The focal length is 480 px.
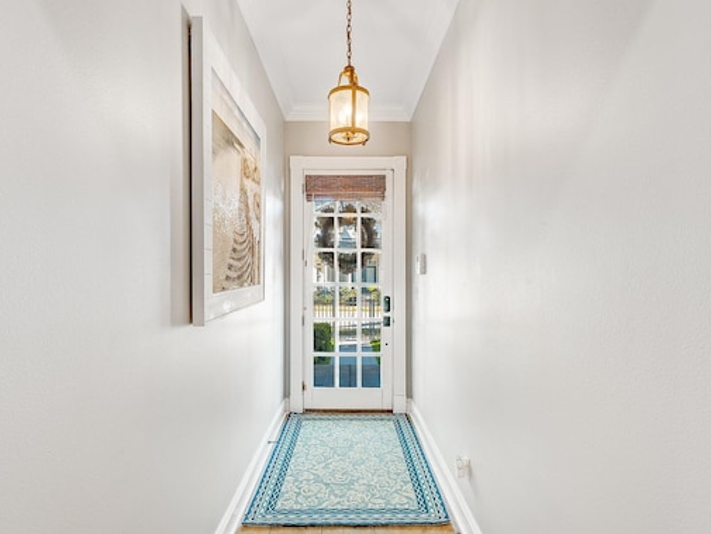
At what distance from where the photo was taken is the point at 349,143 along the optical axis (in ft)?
8.30

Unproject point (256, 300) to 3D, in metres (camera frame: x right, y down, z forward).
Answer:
(-0.54, 0.18, 2.60)

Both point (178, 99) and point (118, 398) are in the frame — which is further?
point (178, 99)

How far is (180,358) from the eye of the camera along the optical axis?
5.08ft

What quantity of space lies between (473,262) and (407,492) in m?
1.33

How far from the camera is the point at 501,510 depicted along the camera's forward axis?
1712mm

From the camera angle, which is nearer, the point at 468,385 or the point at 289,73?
the point at 468,385

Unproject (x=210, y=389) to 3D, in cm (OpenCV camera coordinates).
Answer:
(-57, 48, 188)

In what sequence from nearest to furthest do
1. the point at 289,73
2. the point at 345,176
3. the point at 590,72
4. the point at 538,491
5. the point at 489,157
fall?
1. the point at 590,72
2. the point at 538,491
3. the point at 489,157
4. the point at 289,73
5. the point at 345,176

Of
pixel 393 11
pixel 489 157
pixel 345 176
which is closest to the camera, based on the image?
pixel 489 157

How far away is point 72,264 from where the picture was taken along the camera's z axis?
3.14 ft

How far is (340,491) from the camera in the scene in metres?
2.59

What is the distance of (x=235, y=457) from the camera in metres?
2.28

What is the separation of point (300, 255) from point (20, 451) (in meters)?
3.20

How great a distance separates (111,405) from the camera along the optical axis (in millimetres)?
1111

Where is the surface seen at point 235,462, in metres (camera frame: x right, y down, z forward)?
(-0.57, 0.93, 2.28)

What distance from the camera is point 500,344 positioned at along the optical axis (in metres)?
1.74

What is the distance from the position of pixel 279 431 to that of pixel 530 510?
2.33 metres

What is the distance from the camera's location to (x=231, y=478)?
2.20 metres

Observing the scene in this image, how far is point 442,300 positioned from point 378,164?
5.39ft

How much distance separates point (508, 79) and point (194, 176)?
112 centimetres

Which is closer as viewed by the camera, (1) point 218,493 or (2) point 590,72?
(2) point 590,72

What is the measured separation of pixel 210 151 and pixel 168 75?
1.01ft
